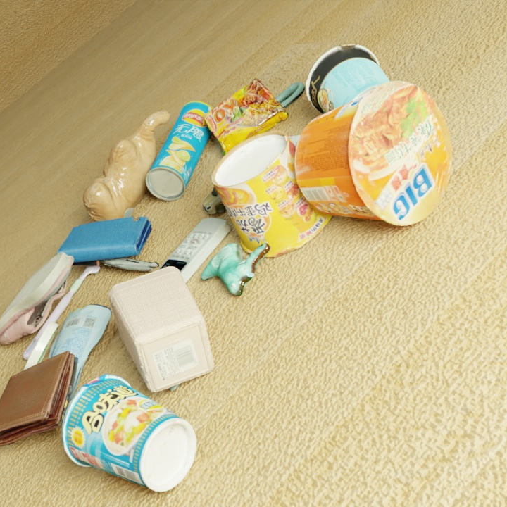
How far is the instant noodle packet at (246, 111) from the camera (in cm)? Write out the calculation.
Edge pixels: (213, 134), (274, 95)
True size across the view ~ 12.4 cm
Size in pixels = sqrt((274 - 213)**2 + (134 - 95)**2) = 72 px
Focal length ~ 650 px
Depth = focal length * true size / size in pixels = 650 * 12.4 / 72 = 111.9 cm
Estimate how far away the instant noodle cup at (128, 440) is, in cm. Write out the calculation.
Edge pixels: (65, 411), (195, 455)
True size across the view ~ 13.6 cm
Size in pixels = sqrt((195 - 65)**2 + (455 - 411)**2) = 137 px
Depth = focal length * true size / size in pixels = 650 * 13.6 / 137 = 64.5 cm
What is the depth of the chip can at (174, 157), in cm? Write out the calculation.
Edge pixels: (204, 103), (156, 198)
True size across the view ~ 18.9 cm
Size in pixels = sqrt((204 - 156)**2 + (198 - 103)**2) = 106 px
Depth = focal length * true size / size in pixels = 650 * 18.9 / 106 = 115.9 cm
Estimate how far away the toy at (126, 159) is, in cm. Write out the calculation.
Edge pixels: (165, 110), (94, 220)
True size across the view ~ 22.8 cm
Size in pixels = sqrt((165 - 94)**2 + (220 - 110)**2) = 131 px
Depth = focal length * true size / size in pixels = 650 * 22.8 / 131 = 113.1 cm
